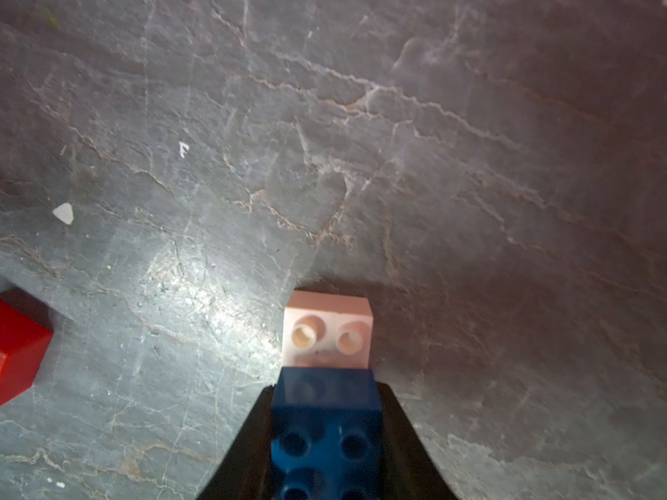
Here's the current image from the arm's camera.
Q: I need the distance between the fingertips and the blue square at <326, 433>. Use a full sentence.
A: From the fingertips, the distance to the blue square at <326, 433> comes to 1.6 cm.
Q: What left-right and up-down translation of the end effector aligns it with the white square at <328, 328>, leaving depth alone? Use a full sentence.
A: Lining the jaws up with the white square at <328, 328> requires a translation of 0.3 cm right and 1.9 cm up.
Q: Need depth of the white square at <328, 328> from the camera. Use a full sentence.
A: Seen from the camera, the white square at <328, 328> lies at a depth of 9.8 cm.
